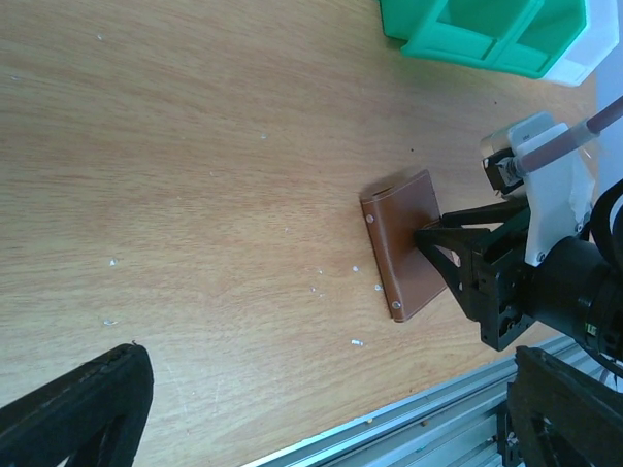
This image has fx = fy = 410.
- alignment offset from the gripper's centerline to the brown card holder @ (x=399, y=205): 5.3 cm to the right and 5.2 cm down
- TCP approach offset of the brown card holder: 22.2 cm
